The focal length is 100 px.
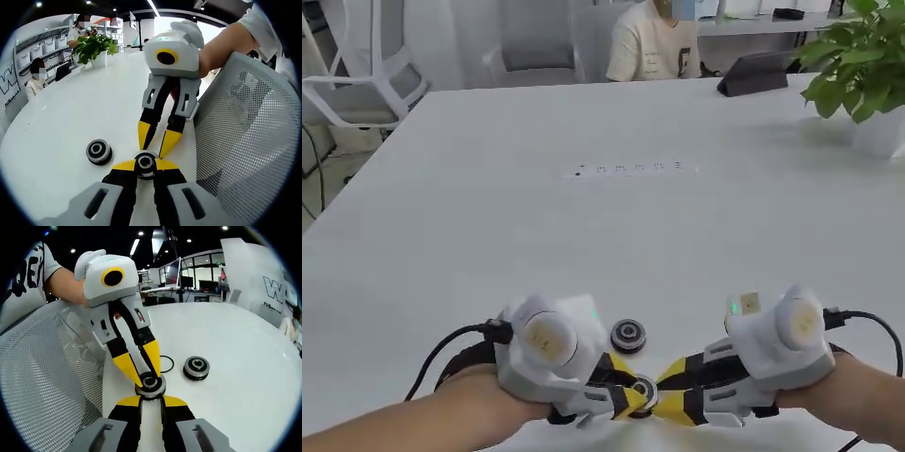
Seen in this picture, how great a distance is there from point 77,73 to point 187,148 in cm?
93.4

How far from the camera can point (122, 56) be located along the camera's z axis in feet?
3.297

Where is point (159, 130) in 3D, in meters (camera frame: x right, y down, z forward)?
(0.018, 0.030, 0.188)

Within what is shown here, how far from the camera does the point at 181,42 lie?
8.6 centimetres

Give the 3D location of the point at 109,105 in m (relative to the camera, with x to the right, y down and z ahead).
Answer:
(-0.108, -0.025, 0.250)

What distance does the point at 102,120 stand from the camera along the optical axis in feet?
0.681

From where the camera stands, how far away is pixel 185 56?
9.9 centimetres

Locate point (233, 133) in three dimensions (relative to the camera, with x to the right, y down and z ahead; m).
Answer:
(0.141, 0.031, 0.125)

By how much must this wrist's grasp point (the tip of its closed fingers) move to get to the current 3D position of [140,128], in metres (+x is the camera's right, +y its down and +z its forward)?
(-0.018, -0.039, 0.034)

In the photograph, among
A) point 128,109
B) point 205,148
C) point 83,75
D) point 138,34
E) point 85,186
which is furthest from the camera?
point 138,34

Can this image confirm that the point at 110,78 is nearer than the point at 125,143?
No

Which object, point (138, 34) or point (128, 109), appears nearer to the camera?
point (128, 109)

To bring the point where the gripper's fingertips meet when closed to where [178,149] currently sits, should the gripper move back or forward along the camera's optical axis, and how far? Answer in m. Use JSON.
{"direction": "forward", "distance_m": 0.040}

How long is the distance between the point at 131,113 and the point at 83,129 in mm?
119

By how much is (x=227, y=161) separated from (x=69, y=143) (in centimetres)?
29.5

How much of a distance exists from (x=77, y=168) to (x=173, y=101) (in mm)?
267

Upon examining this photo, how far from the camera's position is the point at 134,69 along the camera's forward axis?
1.635 ft

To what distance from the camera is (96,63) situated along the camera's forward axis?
0.611 m

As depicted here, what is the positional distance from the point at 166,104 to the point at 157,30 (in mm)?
5149

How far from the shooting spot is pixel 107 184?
53mm

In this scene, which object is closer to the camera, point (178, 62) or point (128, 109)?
point (178, 62)

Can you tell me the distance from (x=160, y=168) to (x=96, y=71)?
0.680 metres

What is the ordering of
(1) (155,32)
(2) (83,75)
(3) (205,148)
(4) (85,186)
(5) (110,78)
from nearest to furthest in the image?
(4) (85,186) < (3) (205,148) < (5) (110,78) < (2) (83,75) < (1) (155,32)

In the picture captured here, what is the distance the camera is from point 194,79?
0.132 meters

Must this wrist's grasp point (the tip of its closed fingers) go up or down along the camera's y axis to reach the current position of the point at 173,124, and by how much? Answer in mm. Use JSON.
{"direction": "up", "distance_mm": 46}

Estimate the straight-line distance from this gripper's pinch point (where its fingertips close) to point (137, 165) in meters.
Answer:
0.020

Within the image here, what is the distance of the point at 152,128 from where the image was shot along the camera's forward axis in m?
0.150
